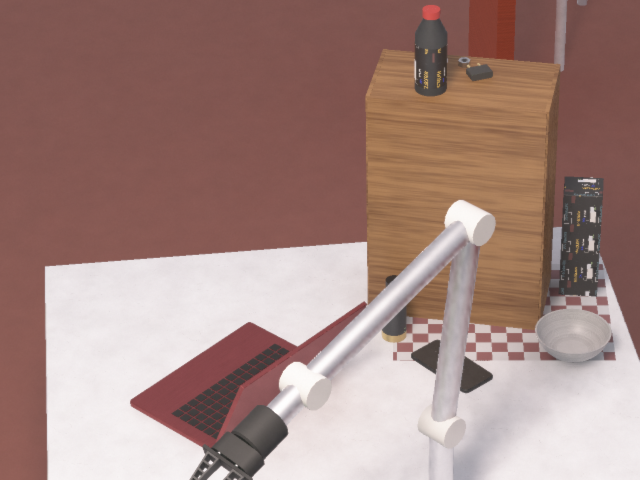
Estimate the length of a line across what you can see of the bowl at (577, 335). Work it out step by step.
Actual size ≈ 13.1 cm
Edge pixels: (536, 335), (610, 335)
Size in pixels = 610 − 536 = 74 px
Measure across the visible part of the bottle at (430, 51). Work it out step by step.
Actual size ≈ 5.3 cm
Edge pixels: (415, 51), (446, 51)
Size in pixels = 446 − 415 = 31 px
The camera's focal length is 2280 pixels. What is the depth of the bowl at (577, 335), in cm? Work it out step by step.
Depth = focal length × actual size ÷ size in pixels = 2280 × 13.1 ÷ 74 = 403.6 cm
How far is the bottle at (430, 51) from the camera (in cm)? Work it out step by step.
Depth = focal length × actual size ÷ size in pixels = 2280 × 5.3 ÷ 31 = 389.8 cm
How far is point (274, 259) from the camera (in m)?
4.327
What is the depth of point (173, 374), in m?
4.017
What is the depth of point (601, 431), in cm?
388.2
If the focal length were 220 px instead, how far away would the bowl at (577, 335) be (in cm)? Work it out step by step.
Depth = focal length × actual size ÷ size in pixels = 220 × 13.1 ÷ 74 = 38.9 cm
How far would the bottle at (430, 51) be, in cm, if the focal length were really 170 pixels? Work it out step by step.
Depth = focal length × actual size ÷ size in pixels = 170 × 5.3 ÷ 31 = 29.1 cm
